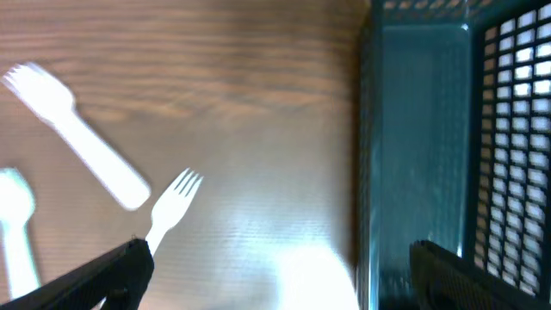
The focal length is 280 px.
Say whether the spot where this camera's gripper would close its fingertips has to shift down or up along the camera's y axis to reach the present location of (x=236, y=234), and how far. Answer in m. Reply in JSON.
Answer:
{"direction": "down", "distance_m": 0.044}

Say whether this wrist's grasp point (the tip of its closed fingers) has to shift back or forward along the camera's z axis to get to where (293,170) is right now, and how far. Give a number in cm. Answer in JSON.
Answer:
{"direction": "forward", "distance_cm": 17.0}

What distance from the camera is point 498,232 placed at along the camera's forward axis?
225mm

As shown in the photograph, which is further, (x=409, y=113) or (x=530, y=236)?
(x=409, y=113)

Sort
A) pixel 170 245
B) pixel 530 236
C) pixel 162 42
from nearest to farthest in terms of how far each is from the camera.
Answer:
pixel 530 236 < pixel 162 42 < pixel 170 245

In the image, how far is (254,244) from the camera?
0.898ft

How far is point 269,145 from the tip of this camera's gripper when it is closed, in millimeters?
174

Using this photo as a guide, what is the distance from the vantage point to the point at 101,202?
0.271 meters

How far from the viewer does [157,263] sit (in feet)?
0.910

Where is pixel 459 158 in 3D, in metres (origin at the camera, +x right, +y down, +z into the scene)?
(0.171, 0.002, 0.261)

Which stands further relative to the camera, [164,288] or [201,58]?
[164,288]

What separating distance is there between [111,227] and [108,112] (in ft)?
0.370

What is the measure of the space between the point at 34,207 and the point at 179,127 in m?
0.166

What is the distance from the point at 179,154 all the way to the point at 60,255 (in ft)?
0.529

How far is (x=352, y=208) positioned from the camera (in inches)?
10.59

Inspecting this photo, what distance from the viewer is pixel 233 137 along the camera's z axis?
0.862ft

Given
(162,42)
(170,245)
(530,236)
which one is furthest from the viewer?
(170,245)

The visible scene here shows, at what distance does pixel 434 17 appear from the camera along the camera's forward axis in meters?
0.234

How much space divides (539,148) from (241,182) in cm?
23.0

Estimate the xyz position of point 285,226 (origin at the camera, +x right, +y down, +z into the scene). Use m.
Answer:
(0.007, 0.068, 0.271)

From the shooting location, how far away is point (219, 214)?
0.271 meters

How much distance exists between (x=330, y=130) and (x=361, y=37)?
87mm

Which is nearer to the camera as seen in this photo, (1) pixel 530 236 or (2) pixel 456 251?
(1) pixel 530 236

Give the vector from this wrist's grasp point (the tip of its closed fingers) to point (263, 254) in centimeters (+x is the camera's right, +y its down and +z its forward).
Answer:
(-1.4, 6.4, 18.0)

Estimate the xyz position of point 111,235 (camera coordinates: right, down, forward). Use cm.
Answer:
(-16.5, 7.9, 27.4)

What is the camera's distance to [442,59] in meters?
0.251

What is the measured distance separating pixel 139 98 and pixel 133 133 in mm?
34
